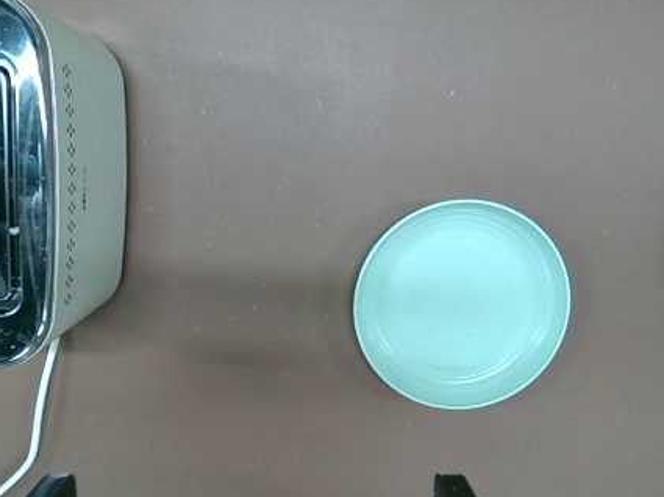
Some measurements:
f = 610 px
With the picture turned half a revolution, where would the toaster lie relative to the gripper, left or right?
Right

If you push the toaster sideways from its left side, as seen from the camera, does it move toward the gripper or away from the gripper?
Toward the gripper

